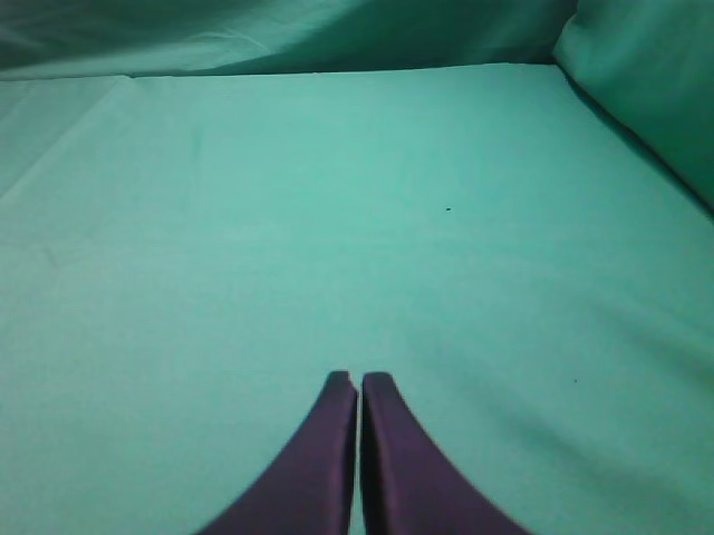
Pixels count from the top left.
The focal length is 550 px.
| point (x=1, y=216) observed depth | 44.0 centimetres |
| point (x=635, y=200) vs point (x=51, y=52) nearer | Point (x=635, y=200) |
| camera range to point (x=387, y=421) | 9.0 centimetres |
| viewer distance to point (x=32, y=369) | 30.4 centimetres |
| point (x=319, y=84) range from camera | 64.3 centimetres |
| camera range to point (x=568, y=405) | 27.0 centimetres |
